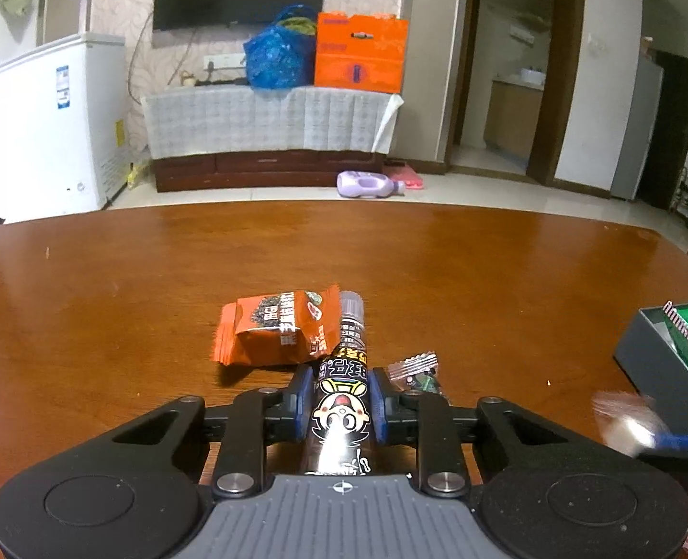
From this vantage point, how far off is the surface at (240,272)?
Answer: Close to 27.1 cm.
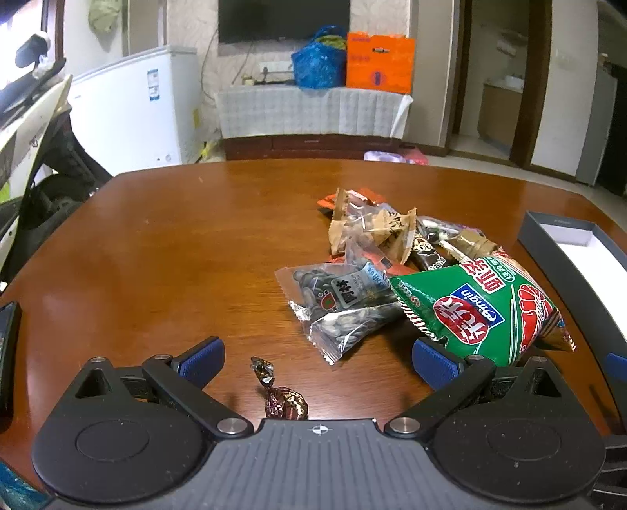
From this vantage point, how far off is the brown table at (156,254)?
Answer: Close to 29.7 cm.
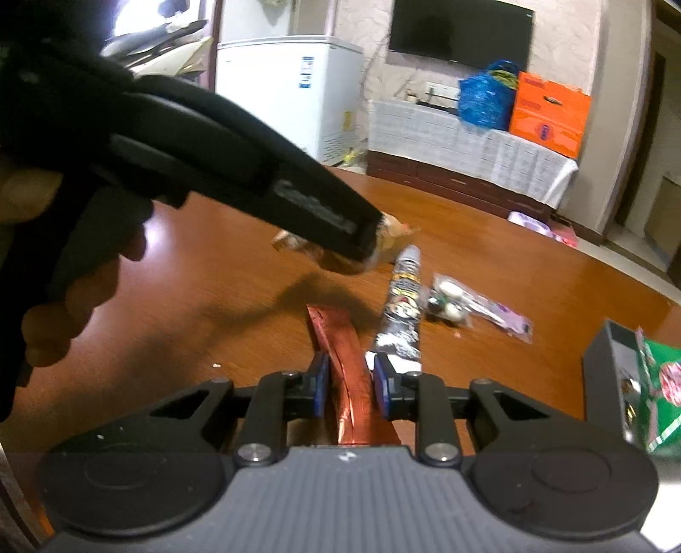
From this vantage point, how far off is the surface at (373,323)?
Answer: Close to 24.1 cm.
